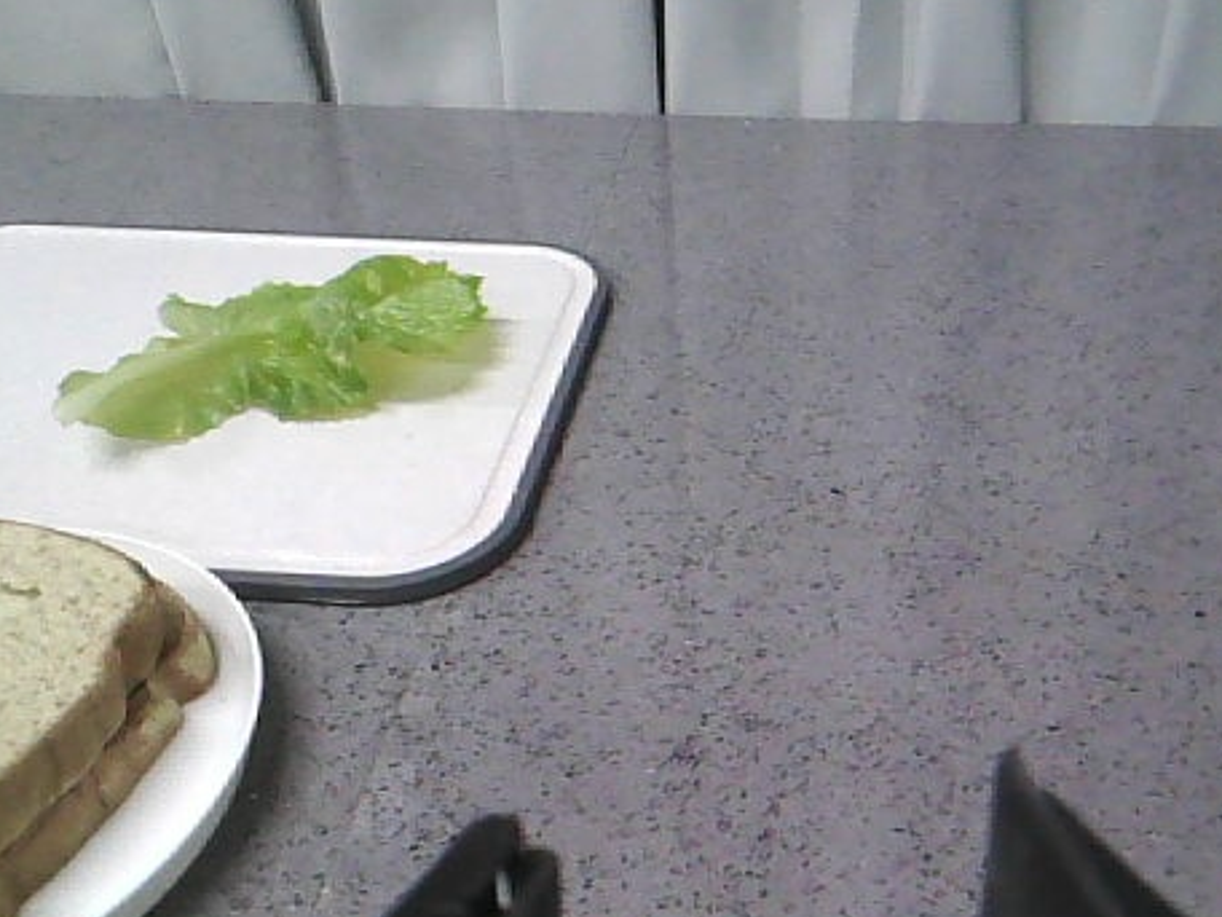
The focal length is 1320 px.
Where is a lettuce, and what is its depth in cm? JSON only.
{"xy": [330, 349], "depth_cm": 48.6}
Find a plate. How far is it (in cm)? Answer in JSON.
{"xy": [164, 824], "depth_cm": 33.6}
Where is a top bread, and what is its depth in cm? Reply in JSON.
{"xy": [44, 663], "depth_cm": 33.7}
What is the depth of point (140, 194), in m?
0.664
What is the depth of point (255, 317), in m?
0.516
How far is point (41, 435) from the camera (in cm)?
48.2
